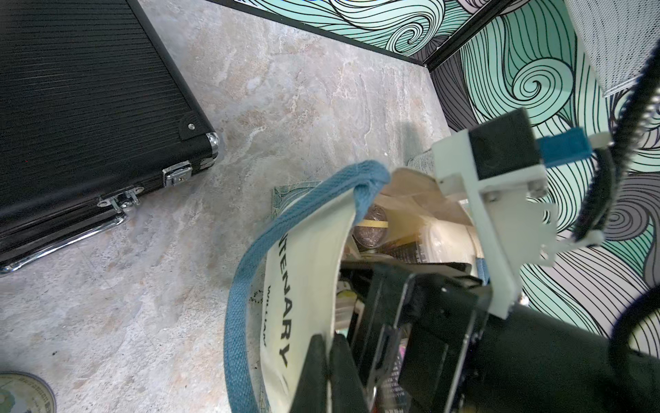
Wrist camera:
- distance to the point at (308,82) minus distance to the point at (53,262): 22.7 cm
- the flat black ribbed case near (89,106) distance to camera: 20.0 cm
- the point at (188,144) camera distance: 23.6 cm
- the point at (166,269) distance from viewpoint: 25.0 cm
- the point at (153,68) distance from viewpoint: 23.6 cm
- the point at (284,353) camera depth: 11.4 cm
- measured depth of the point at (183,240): 26.5 cm
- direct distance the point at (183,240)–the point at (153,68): 17.0 cm
